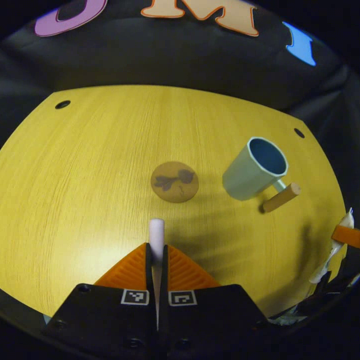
Which one is deeper in the image, the toothbrush near (156,234) or the wooden desktop near (64,200)?
A: the wooden desktop B: the toothbrush
Answer: A
So how far away from us is the surface at (197,79) in this picture?
A: 20.4 cm B: 95.6 cm C: 44.1 cm
Answer: C
From where this photo was taken, how far away is the round coaster near (174,181)?
A: 16.0 cm B: 9.1 cm C: 28.1 cm
Answer: C
is the surface at (234,243) behind the surface at (61,257) depth-wise
A: No B: Yes
Answer: B
